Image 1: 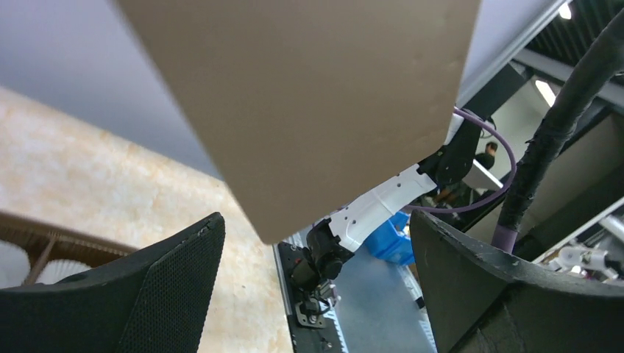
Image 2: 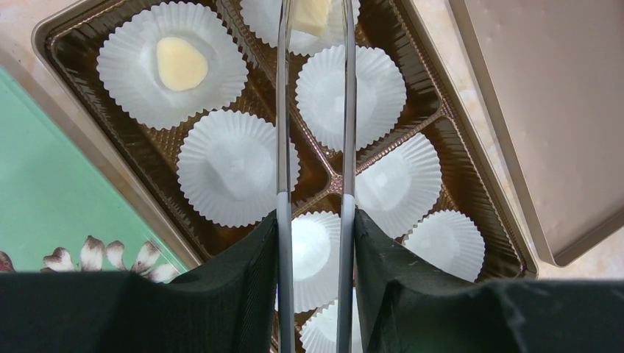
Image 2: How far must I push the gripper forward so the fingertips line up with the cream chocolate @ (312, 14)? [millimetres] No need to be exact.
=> 152
